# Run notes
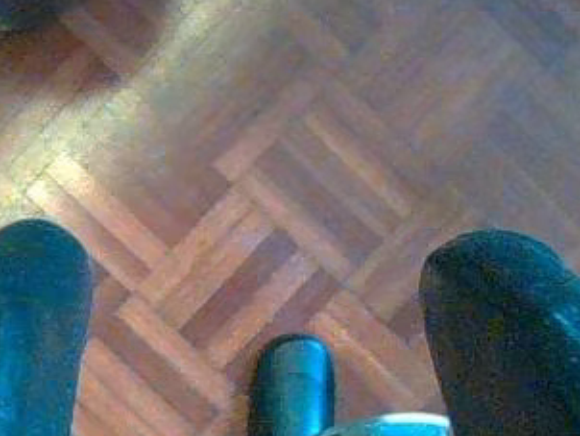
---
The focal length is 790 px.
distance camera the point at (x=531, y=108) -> about 67.7 centimetres
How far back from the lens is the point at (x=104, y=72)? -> about 63.5 centimetres
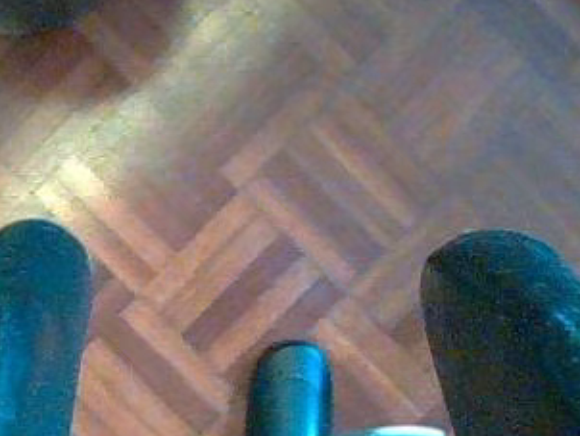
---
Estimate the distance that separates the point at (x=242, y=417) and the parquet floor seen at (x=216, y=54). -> about 30.9 centimetres
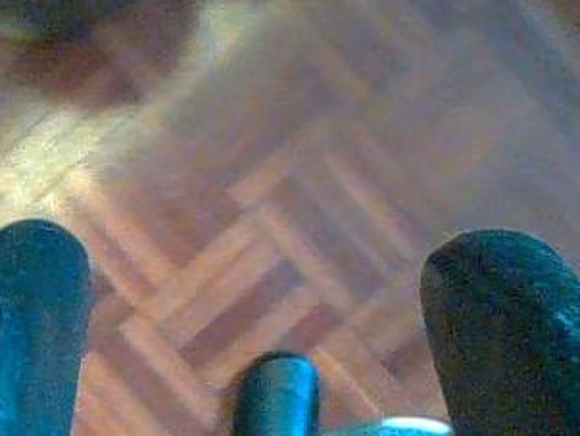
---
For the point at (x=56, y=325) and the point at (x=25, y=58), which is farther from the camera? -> the point at (x=25, y=58)
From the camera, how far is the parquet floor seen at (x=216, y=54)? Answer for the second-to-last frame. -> about 65.7 centimetres
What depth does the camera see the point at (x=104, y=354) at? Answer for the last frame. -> about 64.9 centimetres
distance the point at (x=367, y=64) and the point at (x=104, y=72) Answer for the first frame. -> about 22.0 centimetres
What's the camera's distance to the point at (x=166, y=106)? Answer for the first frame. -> about 64.2 centimetres
